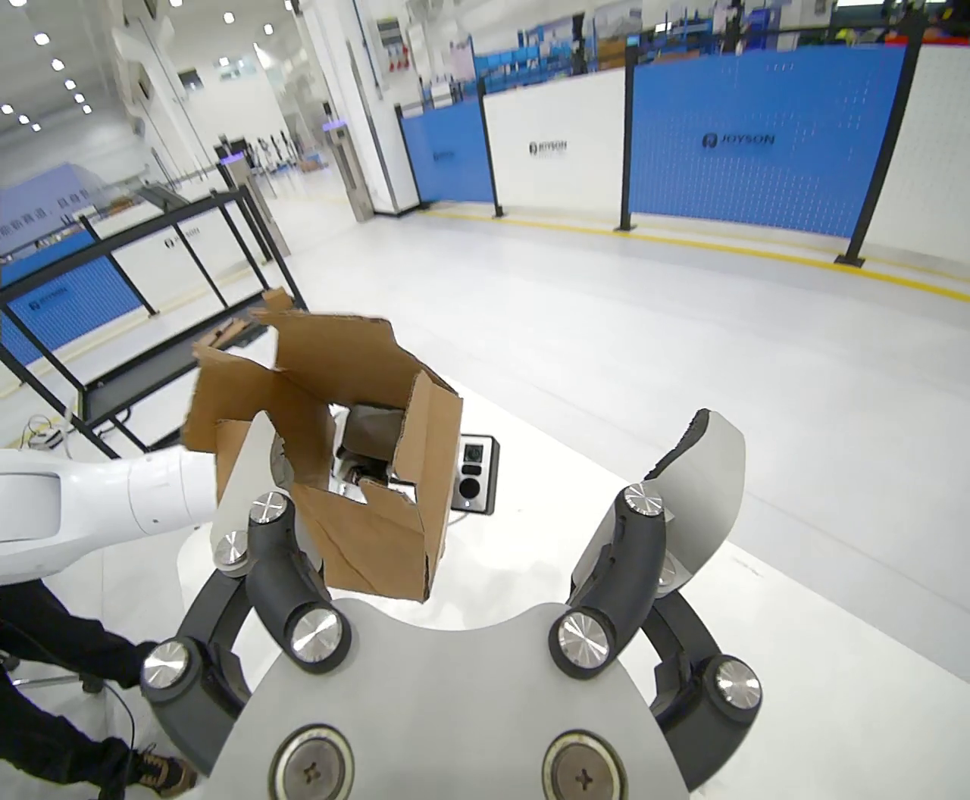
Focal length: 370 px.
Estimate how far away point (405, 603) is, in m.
0.47
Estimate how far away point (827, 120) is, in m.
1.54
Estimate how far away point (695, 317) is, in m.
1.72
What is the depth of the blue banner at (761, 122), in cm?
186.3
